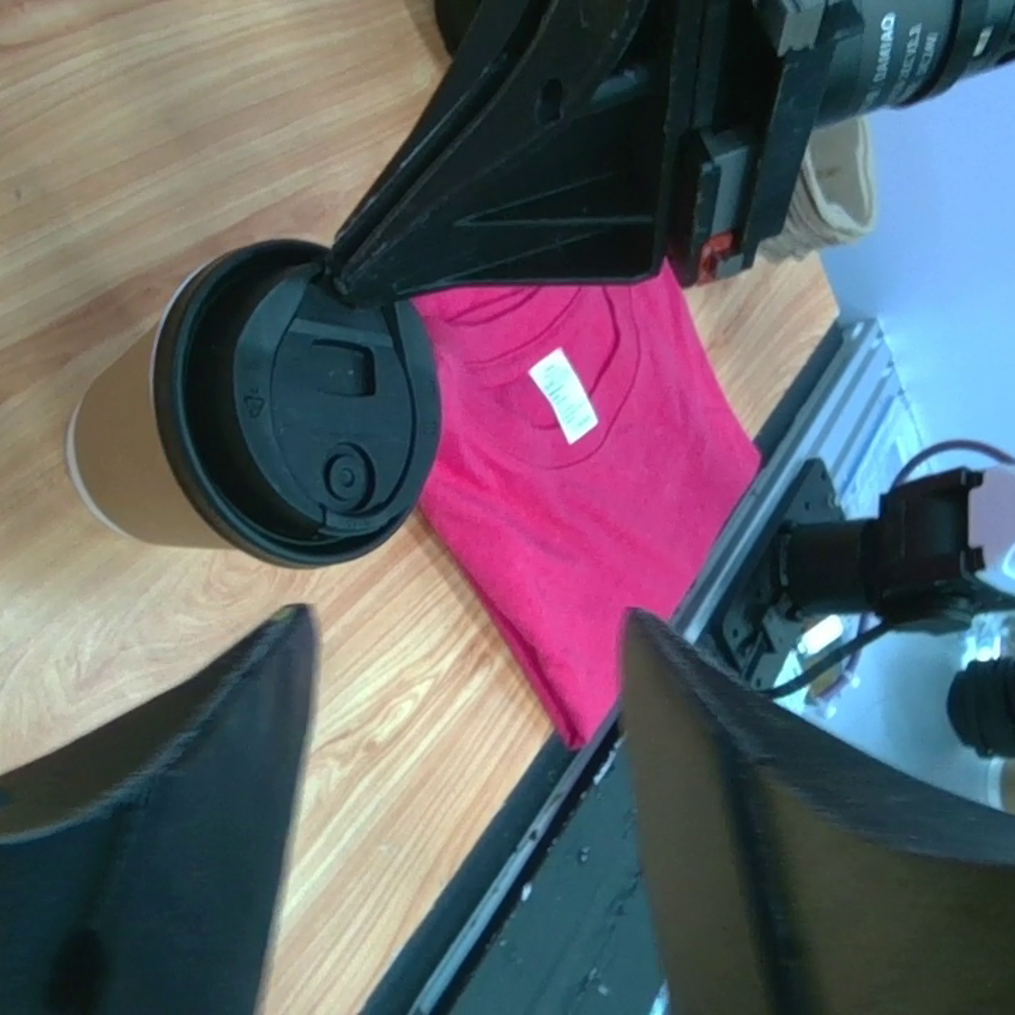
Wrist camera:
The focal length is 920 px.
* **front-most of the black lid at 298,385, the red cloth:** The black lid
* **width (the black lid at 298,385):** 77 mm
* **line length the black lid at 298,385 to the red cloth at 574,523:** 240 mm
